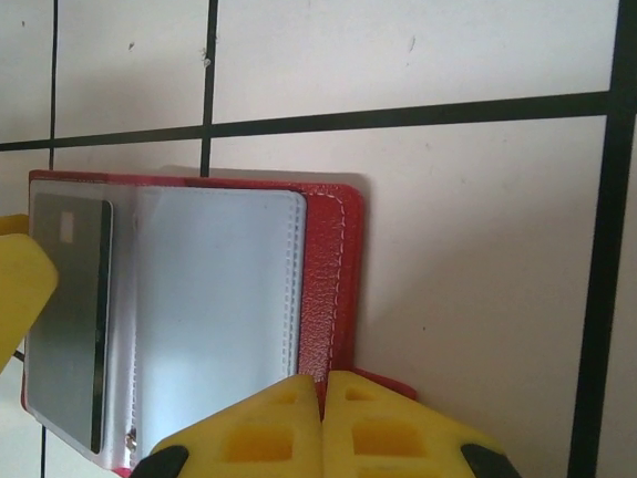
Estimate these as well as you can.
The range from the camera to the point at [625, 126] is 7.0 centimetres.
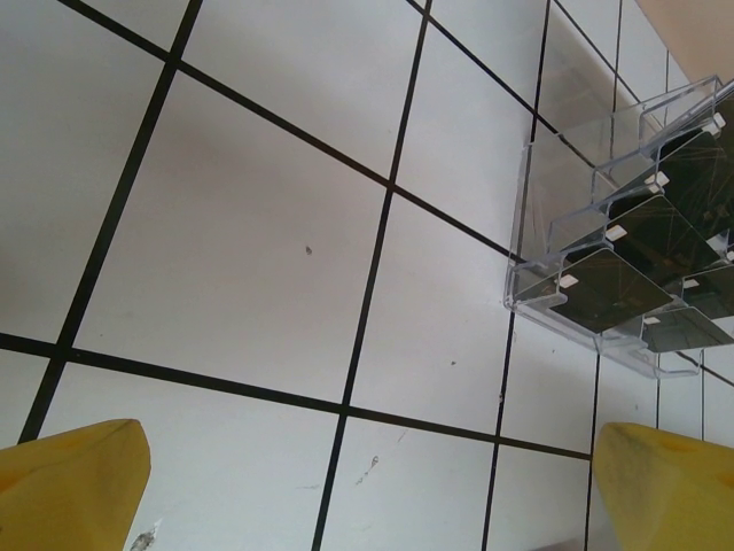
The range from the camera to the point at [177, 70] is 15.3 centimetres.
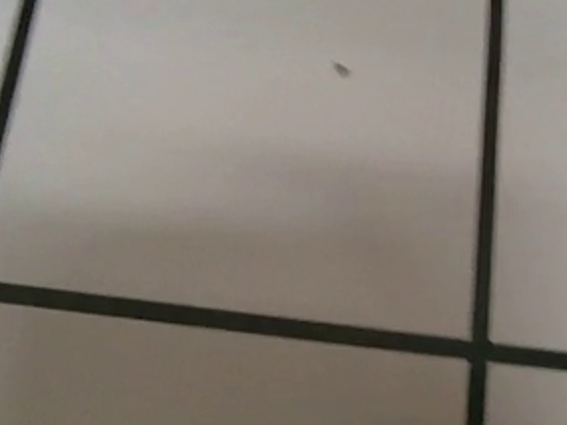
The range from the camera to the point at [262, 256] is 15.5 centimetres.
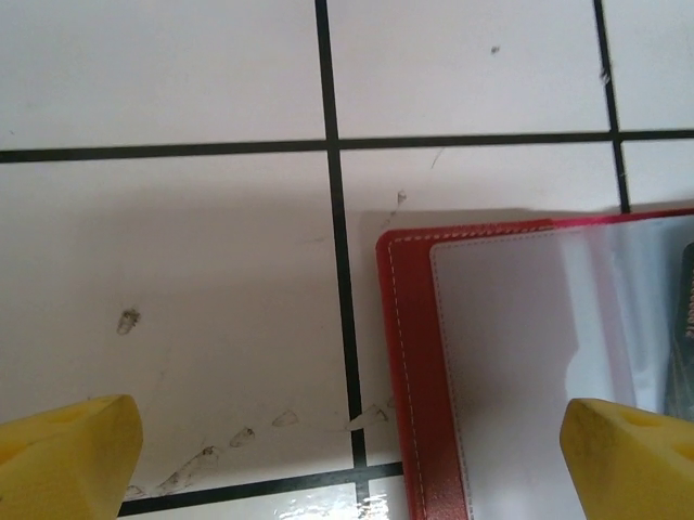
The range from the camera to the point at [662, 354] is 14.0 centimetres.
